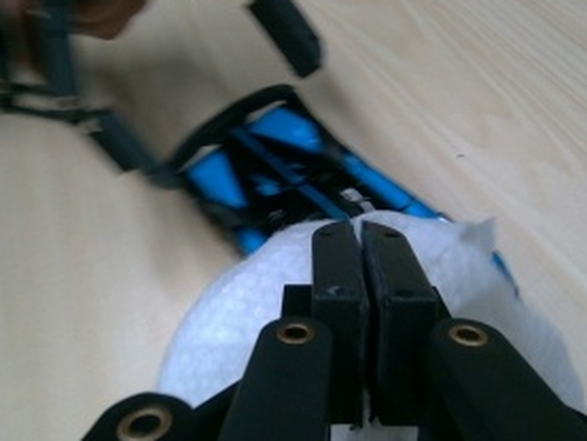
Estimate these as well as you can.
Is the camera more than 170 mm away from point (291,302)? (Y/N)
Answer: N
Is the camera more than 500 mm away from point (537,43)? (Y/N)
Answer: N
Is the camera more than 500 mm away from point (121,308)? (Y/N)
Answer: N
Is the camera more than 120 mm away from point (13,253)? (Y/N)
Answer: Y
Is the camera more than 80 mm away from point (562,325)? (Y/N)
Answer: Y
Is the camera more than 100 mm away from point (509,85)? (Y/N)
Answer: Y
